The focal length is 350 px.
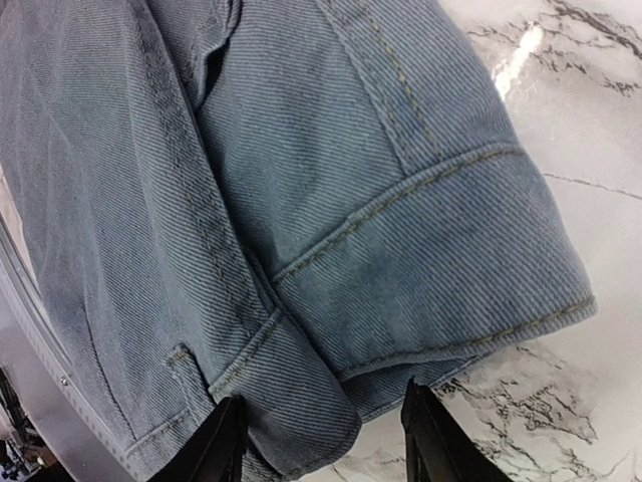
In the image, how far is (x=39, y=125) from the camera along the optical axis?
16.6 centimetres

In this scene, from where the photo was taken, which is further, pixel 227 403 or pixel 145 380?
pixel 145 380

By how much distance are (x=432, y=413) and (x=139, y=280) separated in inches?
4.67

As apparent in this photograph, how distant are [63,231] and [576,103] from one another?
23.8cm

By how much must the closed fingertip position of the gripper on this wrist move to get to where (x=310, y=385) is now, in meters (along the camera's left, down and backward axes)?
(0.002, -0.010, -0.001)

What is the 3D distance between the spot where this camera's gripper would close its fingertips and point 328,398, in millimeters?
6

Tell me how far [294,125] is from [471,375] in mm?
95

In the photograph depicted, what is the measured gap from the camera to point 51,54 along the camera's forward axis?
0.473 feet

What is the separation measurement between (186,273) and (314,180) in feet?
0.161

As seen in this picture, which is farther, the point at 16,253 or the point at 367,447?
the point at 16,253

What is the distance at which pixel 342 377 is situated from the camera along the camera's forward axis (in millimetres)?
104

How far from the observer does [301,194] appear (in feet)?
0.313

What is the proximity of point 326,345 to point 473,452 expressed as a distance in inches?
2.13

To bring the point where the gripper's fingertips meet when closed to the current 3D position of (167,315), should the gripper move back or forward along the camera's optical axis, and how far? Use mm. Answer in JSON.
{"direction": "forward", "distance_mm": 29}

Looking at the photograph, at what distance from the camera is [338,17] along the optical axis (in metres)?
0.077

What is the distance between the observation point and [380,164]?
0.264 feet

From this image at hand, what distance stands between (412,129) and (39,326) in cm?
36.2

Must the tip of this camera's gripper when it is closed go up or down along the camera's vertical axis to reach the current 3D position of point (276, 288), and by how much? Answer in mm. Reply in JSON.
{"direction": "up", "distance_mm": 36}

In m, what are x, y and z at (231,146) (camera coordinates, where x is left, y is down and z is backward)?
(0.026, -0.029, -0.106)

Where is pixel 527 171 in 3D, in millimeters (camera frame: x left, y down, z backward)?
(-50, -16, -68)

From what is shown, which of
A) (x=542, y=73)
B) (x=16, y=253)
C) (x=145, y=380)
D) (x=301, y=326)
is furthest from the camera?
(x=16, y=253)

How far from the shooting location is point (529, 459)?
0.095 meters

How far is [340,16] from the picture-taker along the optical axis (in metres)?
0.077

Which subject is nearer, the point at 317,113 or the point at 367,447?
the point at 317,113

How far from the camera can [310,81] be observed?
0.281 ft

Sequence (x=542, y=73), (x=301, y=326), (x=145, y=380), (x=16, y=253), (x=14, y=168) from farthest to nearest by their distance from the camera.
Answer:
(x=16, y=253)
(x=14, y=168)
(x=145, y=380)
(x=301, y=326)
(x=542, y=73)

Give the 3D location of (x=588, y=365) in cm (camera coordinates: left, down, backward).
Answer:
(-8.9, 4.1, -8.2)
